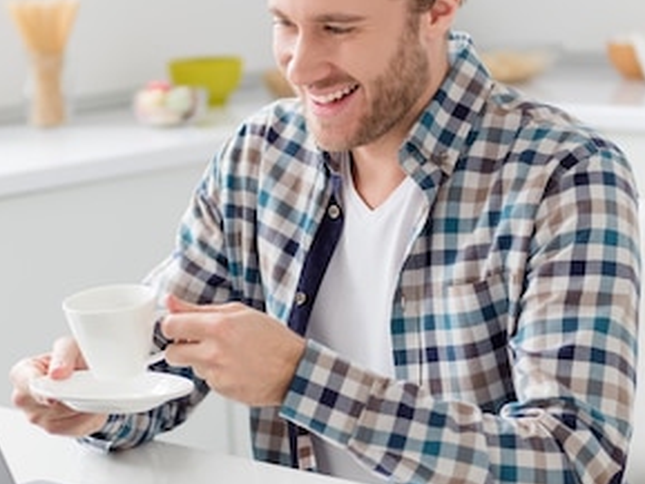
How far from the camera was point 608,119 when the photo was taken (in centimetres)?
356

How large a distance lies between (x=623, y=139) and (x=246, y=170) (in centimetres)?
153

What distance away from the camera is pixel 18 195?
3174 mm

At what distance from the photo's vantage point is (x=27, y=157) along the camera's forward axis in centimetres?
331

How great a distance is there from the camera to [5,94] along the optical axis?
148 inches

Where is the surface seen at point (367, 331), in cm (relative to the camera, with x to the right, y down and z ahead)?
(4, 9, 204)

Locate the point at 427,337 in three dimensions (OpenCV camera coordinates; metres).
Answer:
(0.10, 0.09, 1.96)

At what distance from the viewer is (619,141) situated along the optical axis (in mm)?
3554

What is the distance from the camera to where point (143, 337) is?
1610 millimetres

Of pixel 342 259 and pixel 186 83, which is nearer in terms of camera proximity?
pixel 342 259

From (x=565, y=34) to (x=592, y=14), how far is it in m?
0.08

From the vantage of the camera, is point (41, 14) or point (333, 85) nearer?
point (333, 85)

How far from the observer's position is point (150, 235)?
340 centimetres

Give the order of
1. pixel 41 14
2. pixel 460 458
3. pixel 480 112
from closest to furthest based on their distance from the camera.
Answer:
pixel 460 458 → pixel 480 112 → pixel 41 14

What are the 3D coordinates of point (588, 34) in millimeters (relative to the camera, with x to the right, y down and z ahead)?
(549, -430, 4257)

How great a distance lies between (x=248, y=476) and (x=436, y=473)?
23cm

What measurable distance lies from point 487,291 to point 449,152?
14 centimetres

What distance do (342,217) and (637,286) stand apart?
380mm

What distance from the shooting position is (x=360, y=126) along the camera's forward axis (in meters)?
1.94

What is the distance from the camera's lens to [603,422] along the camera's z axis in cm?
172

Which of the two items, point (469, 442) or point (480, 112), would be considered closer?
point (469, 442)

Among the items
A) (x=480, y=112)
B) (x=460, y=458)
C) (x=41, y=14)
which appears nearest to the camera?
(x=460, y=458)

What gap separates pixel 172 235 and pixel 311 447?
1.42 metres
